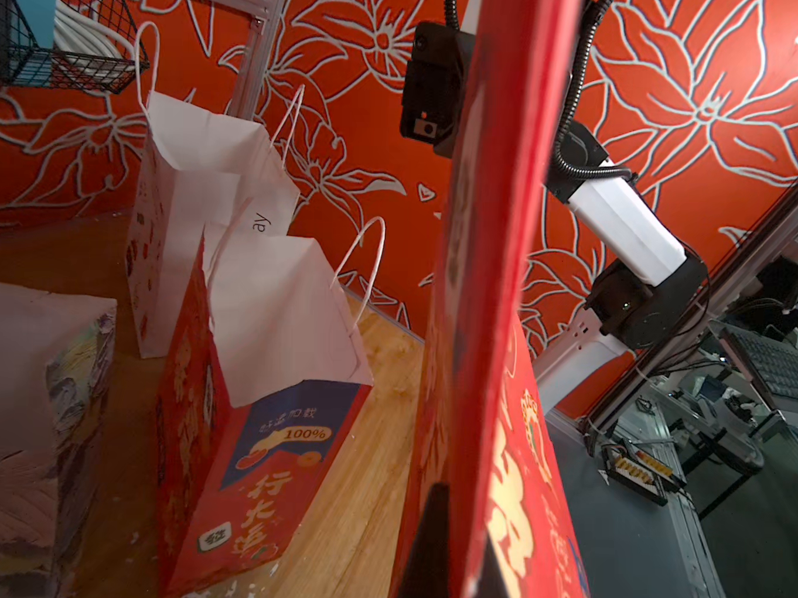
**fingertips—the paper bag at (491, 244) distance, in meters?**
0.065 m

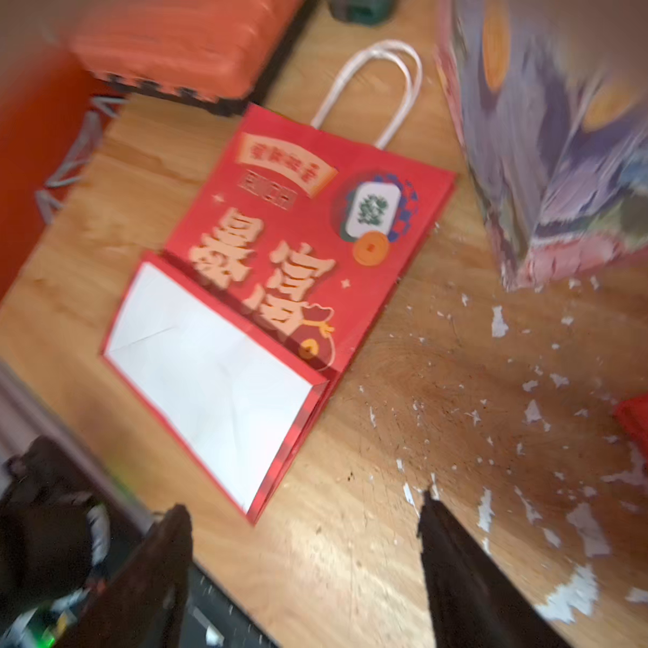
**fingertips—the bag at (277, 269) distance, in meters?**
0.227 m

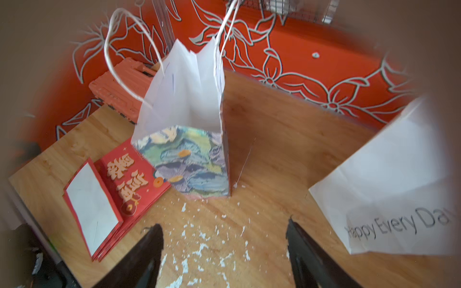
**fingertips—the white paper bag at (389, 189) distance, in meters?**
0.288 m

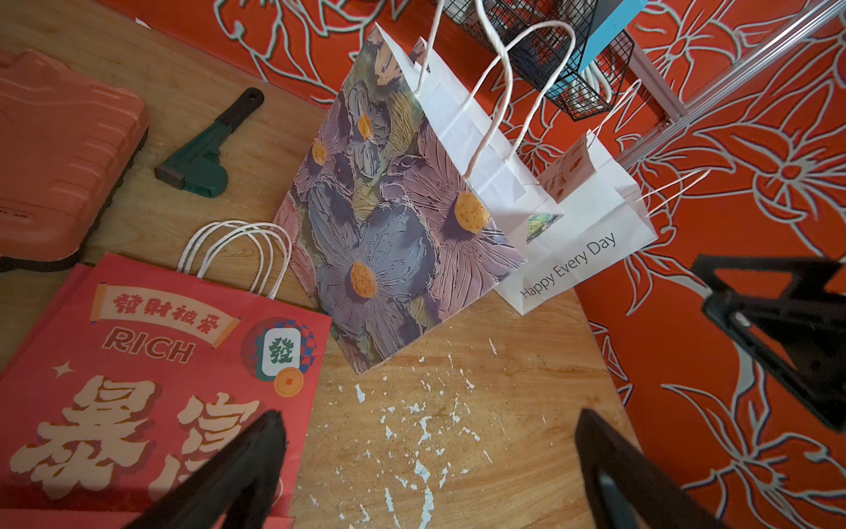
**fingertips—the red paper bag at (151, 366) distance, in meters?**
0.289 m

